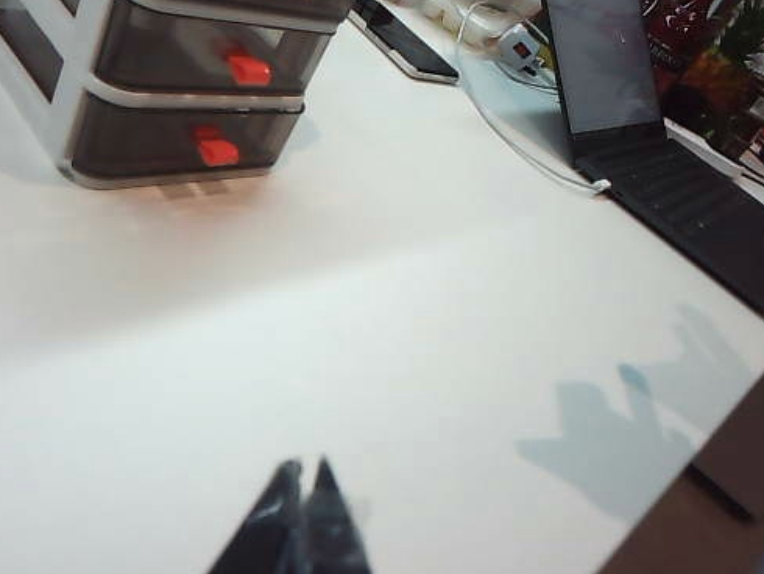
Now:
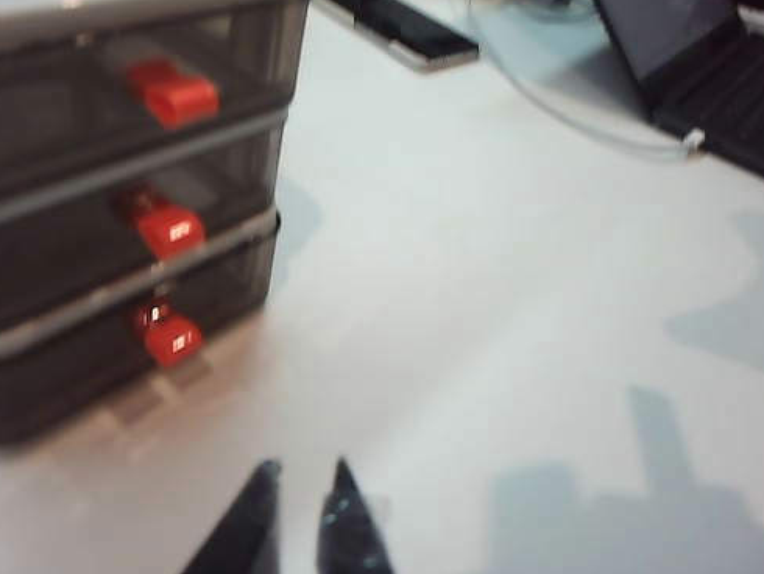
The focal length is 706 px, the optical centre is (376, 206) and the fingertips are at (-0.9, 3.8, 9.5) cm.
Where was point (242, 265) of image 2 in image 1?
[265, 133]
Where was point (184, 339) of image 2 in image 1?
[229, 153]
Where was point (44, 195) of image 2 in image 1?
[194, 7]
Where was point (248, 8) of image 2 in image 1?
out of view
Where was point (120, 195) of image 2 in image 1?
[222, 39]
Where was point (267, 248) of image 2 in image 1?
[288, 124]
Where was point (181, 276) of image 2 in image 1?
[237, 111]
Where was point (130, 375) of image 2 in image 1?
[177, 171]
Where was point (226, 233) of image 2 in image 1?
[271, 97]
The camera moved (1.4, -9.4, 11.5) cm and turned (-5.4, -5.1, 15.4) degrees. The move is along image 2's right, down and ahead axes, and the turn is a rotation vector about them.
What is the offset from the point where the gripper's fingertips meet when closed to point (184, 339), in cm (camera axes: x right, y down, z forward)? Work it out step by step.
Match in image 1: (229, 153)
Lens distortion: small
Without the rotation = (229, 153) rotated by (5.4, 5.1, -15.4) degrees = (274, 120)
Disparity in y = 120 − 339 = -219 px
Pixels from centre = 120 − 206 = -86 px
Depth = (focal length × move down − pixels from centre × move ahead) ÷ disparity = (706 × (-9.4) − (-86) × 11.5) ÷ (-219) = (-6636.4 − (-989)) ÷ (-219) = -5647.4 ÷ (-219) = 25.8 cm
Right of the camera = (x − centre x) × depth ÷ focal length = (184 − 376) × 25.8 ÷ 706 = -7.0 cm
Down from the camera = (y − centre y) × depth ÷ focal length = (339 − 206) × 25.8 ÷ 706 = 4.9 cm
Offset = (right, down, depth) − fingertips = (-7.0, 4.9, 25.8) − (-0.9, 3.8, 9.5) = (-6.1, 1.1, 16.3) cm
Between the fingers? no
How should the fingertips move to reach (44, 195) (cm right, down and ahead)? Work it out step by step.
Match in image 1: (194, 7)
Lens distortion: small
Without the rotation = (194, 7) rotated by (5.4, 5.1, -15.4) degrees = (200, -13)
Disparity in y = -13 − 195 = -208 px
Pixels from centre = -13 − 206 = -219 px
Depth = (focal length × move down − pixels from centre × move ahead) ÷ disparity = (706 × (-9.4) − (-219) × 11.5) ÷ (-208) = (-6636.4 − (-2518.5)) ÷ (-208) = -4117.9 ÷ (-208) = 19.8 cm
Right of the camera = (x − centre x) × depth ÷ focal length = (44 − 376) × 19.8 ÷ 706 = -9.3 cm
Down from the camera = (y − centre y) × depth ÷ focal length = (195 − 206) × 19.8 ÷ 706 = -0.3 cm
Offset = (right, down, depth) − fingertips = (-9.3, -0.3, 19.8) − (-0.9, 3.8, 9.5) = (-8.4, -4.1, 10.3) cm
Between the fingers? no
